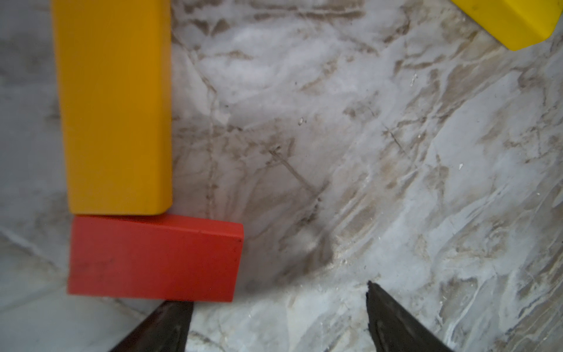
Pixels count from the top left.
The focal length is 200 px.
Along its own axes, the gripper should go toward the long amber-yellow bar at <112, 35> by 54 mm left and 99 mm up.
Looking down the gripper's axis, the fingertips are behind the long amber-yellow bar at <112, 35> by 15 mm.
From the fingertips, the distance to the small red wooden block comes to 54 mm.
